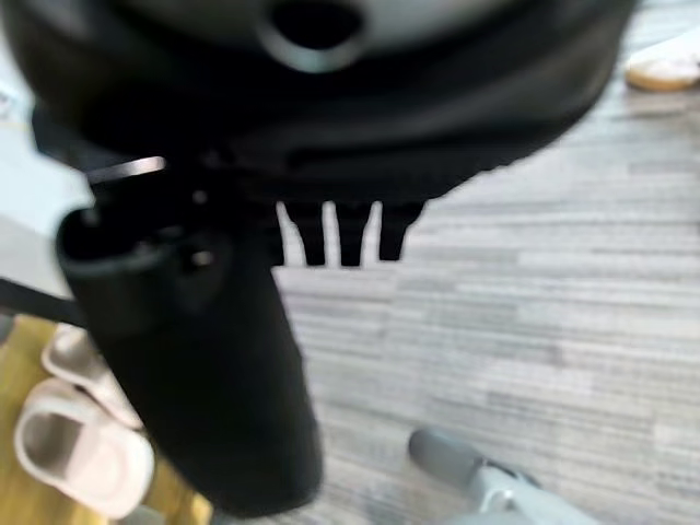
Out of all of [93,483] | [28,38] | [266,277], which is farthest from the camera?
[93,483]

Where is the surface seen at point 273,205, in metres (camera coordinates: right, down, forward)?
(-0.016, -0.015, 0.071)

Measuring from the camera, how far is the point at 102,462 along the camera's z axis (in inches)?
14.38

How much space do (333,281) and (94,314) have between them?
631mm

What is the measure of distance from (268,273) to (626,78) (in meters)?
0.838

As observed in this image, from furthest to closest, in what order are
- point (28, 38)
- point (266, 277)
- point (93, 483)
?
point (93, 483) > point (266, 277) > point (28, 38)

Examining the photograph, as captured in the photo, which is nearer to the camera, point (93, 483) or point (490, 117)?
point (490, 117)

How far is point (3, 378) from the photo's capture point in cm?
39.0

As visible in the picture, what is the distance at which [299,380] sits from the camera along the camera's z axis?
84 mm

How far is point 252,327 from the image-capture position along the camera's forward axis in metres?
0.072

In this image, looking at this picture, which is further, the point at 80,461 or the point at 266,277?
the point at 80,461

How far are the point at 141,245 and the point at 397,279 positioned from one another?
0.594 m

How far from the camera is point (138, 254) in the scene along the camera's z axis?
0.061 meters

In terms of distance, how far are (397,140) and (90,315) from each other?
0.065m

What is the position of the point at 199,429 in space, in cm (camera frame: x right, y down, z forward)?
(-3.5, 3.7, 7.7)

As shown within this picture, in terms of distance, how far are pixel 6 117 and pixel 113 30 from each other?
4.043 feet

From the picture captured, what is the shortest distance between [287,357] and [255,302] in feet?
0.056

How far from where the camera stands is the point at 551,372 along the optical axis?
49.0 centimetres

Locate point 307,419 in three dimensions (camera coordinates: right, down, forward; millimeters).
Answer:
(-11, 40, 88)

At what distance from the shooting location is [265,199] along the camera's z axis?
6.6 cm

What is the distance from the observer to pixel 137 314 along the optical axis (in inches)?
2.43

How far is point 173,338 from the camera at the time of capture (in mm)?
66
